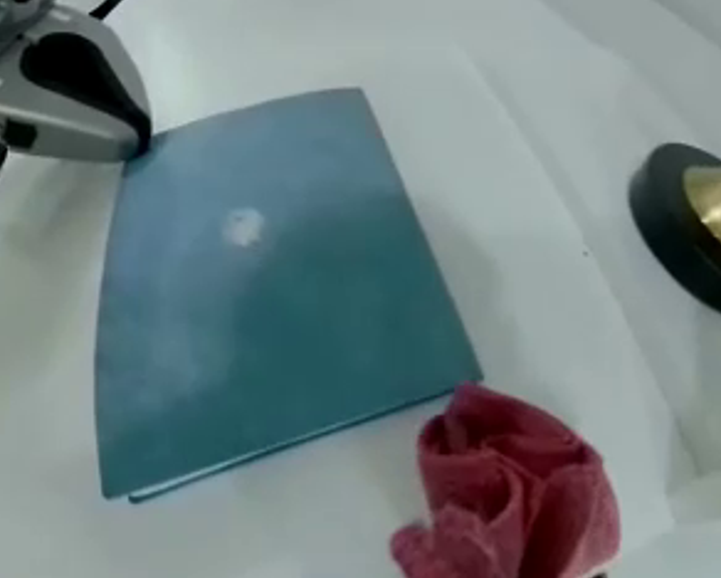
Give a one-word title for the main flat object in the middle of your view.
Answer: Book
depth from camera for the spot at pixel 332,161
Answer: 0.218 metres
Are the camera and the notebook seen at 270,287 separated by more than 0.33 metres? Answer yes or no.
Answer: No
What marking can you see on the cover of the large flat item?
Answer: A small, pale, blurry spot
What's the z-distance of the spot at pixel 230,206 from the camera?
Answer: 0.205 metres
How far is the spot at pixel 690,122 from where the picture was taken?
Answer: 0.263 metres
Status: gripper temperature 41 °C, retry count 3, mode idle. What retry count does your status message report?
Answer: The status message reports a retry count of 3.
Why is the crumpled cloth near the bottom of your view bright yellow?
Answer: It isn't yellow; it's dark pinkish red.
